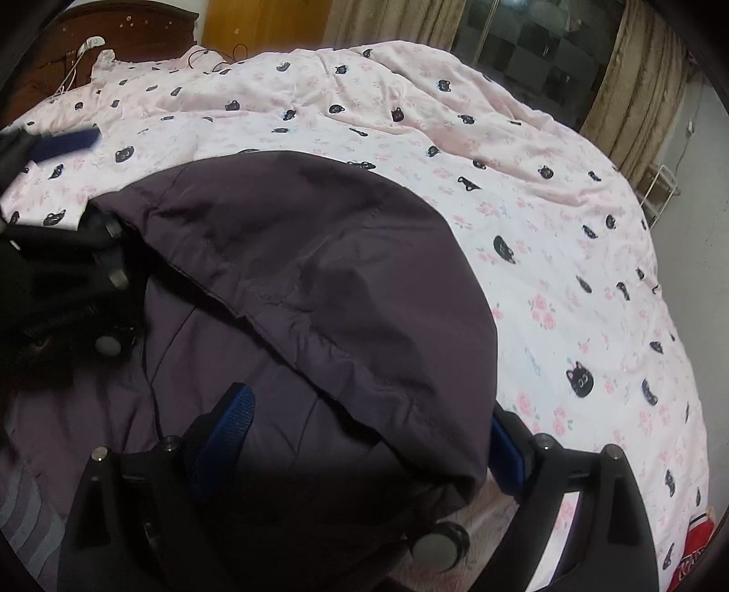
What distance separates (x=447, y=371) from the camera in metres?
0.089

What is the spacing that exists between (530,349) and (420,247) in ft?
0.350

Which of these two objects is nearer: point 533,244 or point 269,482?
point 269,482

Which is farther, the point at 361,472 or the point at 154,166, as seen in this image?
the point at 154,166

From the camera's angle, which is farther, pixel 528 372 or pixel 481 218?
pixel 481 218

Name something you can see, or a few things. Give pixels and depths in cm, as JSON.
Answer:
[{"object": "pink quilt", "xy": [524, 191], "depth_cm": 38.0}]

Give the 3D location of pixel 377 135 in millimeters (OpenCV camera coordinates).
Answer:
(33, -278, 392)

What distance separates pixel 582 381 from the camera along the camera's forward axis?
0.151m

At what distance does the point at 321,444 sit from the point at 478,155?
506mm

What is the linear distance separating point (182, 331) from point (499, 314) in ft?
0.602

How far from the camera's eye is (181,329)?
0.379ft

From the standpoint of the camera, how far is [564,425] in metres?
0.127

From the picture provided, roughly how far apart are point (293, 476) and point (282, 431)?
1.8cm

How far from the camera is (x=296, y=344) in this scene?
11.1 centimetres

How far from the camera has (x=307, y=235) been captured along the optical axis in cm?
12.6

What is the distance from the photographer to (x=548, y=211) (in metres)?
0.340

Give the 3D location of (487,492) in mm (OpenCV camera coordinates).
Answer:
(58, 81, 95)

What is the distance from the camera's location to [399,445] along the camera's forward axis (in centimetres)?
8.3
